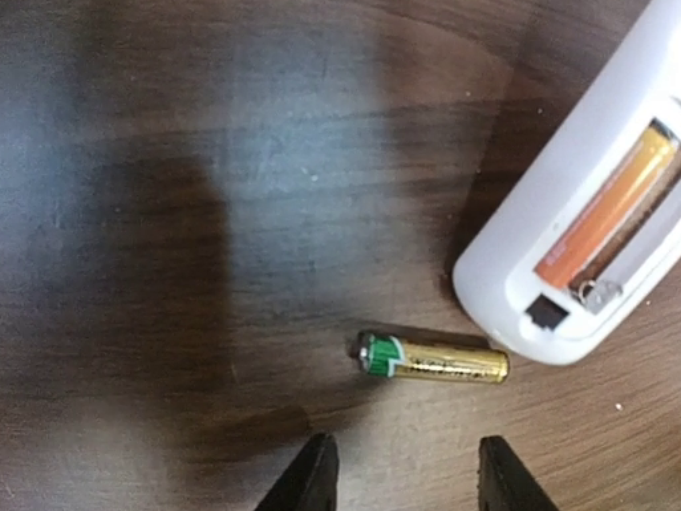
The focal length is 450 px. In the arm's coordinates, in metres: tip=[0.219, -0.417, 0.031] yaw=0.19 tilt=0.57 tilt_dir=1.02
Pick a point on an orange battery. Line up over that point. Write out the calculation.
Orange battery: pixel (649, 157)
Going straight down, the gripper lands at: (373, 415)
Error right in the picture ≈ 0.046 m
Error up in the picture ≈ 0.068 m
Picture right, in the arm's axes = (cos(yaw), sin(yaw)) = (cos(0.19), sin(0.19)) = (0.982, 0.189)
Picture up, in the arm's axes = (-sin(yaw), cos(yaw)) = (-0.189, 0.982)
Move = error right · picture right + error up · picture up = 0.046 · (0.982, 0.189) + 0.068 · (-0.189, 0.982) = (0.032, 0.075) m
Goal = tip + move = (0.219, -0.417) + (0.032, 0.075) = (0.251, -0.342) m
Distance to move = √(0.032² + 0.075²) = 0.082 m
Lined up to begin with (within 0.02 m)? 0.082 ≥ 0.02, so no
